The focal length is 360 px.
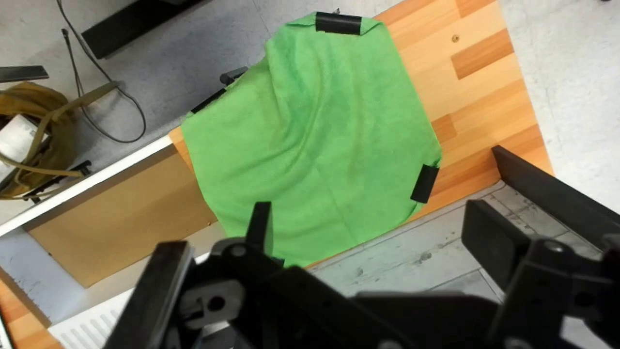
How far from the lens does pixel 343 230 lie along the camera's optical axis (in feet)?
1.59

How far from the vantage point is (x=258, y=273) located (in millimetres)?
100

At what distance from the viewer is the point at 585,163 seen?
1.04 m

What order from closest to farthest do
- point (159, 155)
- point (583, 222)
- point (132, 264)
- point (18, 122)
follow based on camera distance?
point (583, 222) → point (159, 155) → point (132, 264) → point (18, 122)

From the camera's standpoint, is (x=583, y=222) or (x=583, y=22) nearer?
(x=583, y=222)

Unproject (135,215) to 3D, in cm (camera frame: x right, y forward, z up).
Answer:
(-29.1, 59.1, -6.7)

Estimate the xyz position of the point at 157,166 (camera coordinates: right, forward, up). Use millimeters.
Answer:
(-239, 553, 15)

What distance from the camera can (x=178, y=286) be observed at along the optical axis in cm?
9.6

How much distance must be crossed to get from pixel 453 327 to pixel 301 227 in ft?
1.32

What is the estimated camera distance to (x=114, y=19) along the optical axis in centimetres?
91.1

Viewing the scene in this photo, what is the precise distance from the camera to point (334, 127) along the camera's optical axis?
1.440ft

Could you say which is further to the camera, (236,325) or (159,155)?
(159,155)

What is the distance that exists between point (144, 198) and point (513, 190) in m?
0.54

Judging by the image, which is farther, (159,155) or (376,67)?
(159,155)

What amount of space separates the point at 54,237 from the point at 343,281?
0.48 meters

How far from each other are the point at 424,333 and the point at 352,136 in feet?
1.21

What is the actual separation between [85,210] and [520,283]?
2.078ft

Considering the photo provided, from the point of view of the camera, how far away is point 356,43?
402mm

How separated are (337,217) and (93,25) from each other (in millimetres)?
865

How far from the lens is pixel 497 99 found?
0.41 meters

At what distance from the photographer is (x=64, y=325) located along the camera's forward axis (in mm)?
538

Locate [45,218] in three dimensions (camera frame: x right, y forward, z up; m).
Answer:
(-0.419, 0.563, -0.068)

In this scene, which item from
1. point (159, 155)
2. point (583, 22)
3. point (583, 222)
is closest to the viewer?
point (583, 222)
